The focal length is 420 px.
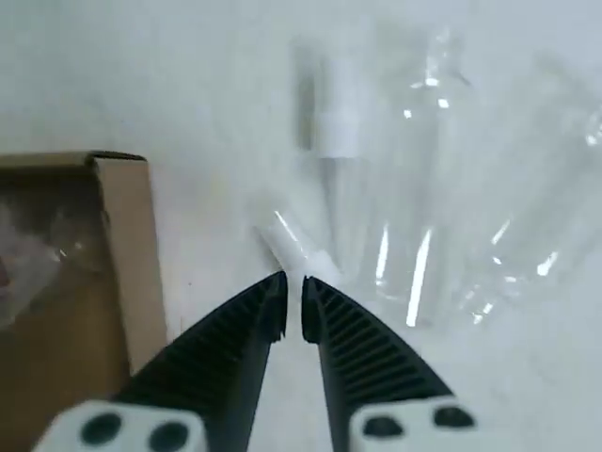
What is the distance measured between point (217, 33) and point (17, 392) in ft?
0.630

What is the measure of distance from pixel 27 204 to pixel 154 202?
0.055 m

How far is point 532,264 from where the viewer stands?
199 mm

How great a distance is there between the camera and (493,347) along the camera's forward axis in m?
0.204

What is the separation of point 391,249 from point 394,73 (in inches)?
3.06

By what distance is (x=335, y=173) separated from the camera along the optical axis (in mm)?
191

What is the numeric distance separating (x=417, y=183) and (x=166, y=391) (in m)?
0.142

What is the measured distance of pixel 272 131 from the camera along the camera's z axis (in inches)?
7.40

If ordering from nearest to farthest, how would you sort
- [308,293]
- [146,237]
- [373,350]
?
1. [373,350]
2. [308,293]
3. [146,237]

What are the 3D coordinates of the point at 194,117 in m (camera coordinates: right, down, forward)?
(-0.050, -0.048, 0.187)

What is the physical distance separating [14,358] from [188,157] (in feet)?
0.415

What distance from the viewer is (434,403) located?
7.8cm

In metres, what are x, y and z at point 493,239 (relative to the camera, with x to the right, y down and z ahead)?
(0.085, 0.006, 0.197)

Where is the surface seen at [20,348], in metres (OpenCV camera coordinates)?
(-0.136, 0.057, 0.199)

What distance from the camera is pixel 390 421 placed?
2.91 inches

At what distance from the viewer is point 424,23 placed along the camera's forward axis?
0.599ft

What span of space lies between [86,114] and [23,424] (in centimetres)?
15.2

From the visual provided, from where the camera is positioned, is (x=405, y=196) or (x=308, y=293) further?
(x=405, y=196)

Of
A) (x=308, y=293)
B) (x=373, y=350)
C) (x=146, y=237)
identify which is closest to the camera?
(x=373, y=350)

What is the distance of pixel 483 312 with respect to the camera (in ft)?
0.662

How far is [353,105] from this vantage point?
7.33 inches

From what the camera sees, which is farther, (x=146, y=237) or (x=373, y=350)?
(x=146, y=237)

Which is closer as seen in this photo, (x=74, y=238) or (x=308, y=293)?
(x=308, y=293)
